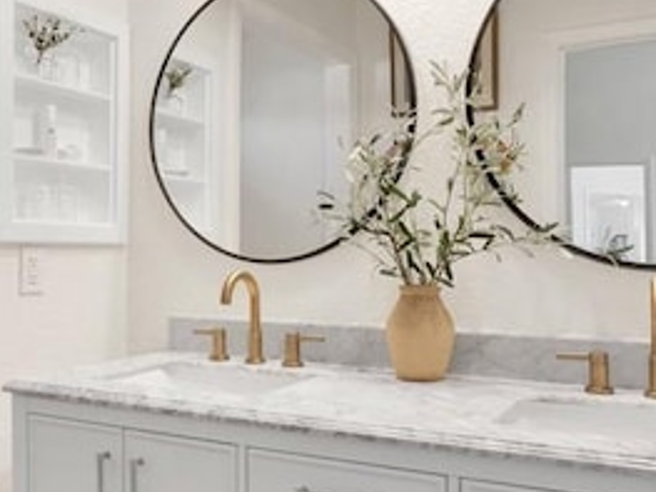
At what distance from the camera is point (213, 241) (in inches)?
89.7

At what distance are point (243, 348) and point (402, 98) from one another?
782 millimetres

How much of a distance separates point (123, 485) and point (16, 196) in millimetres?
835

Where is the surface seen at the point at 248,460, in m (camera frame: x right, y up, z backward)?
(-0.15, -0.41, -1.52)

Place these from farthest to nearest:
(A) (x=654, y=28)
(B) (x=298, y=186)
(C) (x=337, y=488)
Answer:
1. (B) (x=298, y=186)
2. (A) (x=654, y=28)
3. (C) (x=337, y=488)

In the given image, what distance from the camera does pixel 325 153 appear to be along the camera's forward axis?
7.09ft

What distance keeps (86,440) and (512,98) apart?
4.04 ft

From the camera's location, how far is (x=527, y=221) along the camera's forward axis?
1917 millimetres

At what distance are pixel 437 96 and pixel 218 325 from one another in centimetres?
84

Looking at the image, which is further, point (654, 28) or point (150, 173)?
point (150, 173)

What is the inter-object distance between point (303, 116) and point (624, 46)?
0.78 m

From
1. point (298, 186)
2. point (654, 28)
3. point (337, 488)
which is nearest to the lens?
point (337, 488)

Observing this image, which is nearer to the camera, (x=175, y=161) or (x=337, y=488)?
(x=337, y=488)

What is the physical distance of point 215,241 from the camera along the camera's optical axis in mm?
2277

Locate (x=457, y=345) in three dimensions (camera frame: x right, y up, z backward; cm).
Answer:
(30, -24, -195)

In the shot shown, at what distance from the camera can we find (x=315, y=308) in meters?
2.16

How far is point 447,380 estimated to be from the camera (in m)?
1.88

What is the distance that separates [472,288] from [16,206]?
1159mm

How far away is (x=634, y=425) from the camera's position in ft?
5.41

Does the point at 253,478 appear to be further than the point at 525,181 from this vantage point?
No

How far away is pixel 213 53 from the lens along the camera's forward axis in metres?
2.32

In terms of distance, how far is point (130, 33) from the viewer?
2.42 m

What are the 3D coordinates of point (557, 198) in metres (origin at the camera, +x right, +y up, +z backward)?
(0.51, 0.10, -1.91)
